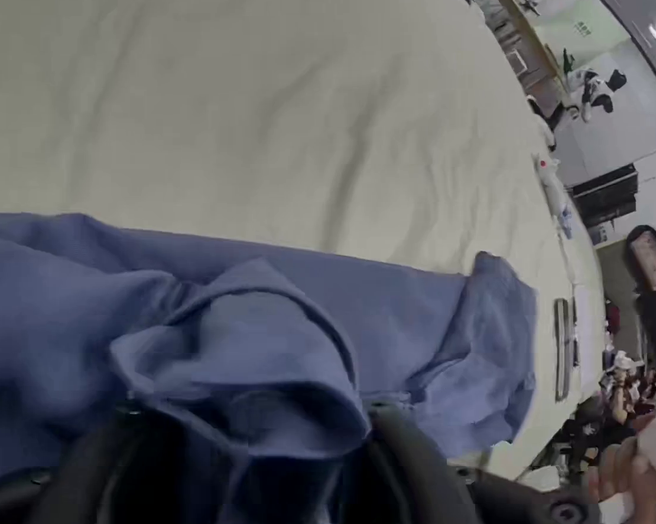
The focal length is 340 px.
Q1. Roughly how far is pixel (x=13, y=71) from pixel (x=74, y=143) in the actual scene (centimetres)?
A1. Roughly 4.8 centimetres.

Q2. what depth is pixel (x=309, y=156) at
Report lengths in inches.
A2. 7.1 inches.

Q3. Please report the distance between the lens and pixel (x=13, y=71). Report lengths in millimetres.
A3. Looks like 80 millimetres.

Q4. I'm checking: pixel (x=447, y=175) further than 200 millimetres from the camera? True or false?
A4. true

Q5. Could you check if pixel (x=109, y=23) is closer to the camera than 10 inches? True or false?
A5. true

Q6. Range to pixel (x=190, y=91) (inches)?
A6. 5.4 inches or so.

